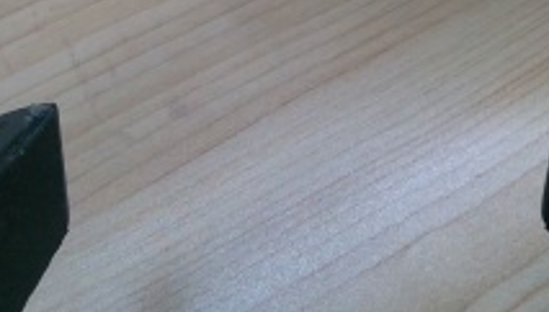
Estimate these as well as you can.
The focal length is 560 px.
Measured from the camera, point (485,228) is 14.2 centimeters away.
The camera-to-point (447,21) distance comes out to 16.7 centimeters.
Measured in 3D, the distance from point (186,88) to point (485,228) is 8.7 centimeters.
